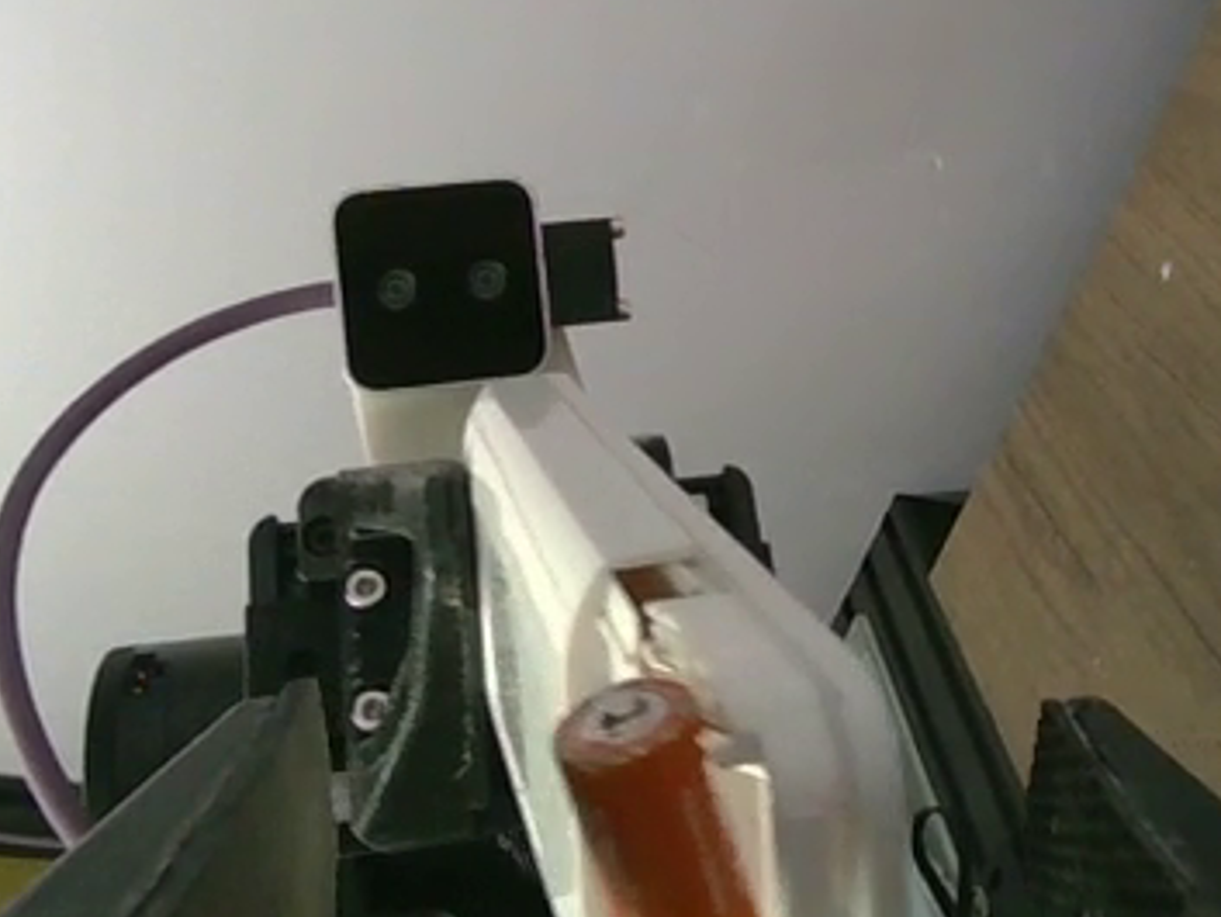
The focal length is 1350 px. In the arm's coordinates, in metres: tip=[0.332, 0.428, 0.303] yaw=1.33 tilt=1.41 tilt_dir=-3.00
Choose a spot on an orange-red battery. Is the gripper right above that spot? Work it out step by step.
Orange-red battery: at (679, 894)
Spot straight below the gripper: (735, 777)
Error right in the picture ≈ -0.002 m
Error up in the picture ≈ -0.008 m
Picture right, in the arm's axes = (cos(yaw), sin(yaw)) = (cos(1.33), sin(1.33)) = (0.238, 0.971)
Picture up, in the arm's axes = (-sin(yaw), cos(yaw)) = (-0.971, 0.238)
Move = error right · picture right + error up · picture up = -0.002 · (0.238, 0.971) + (-0.008) · (-0.971, 0.238) = (0.007, -0.004) m
New position = tip + move = (0.332, 0.428) + (0.007, -0.004) = (0.339, 0.424) m
Length of the move = √(0.007² + (-0.004)²) = 0.008 m
Lined up (within 0.02 m)? 0.008 < 0.02, so yes
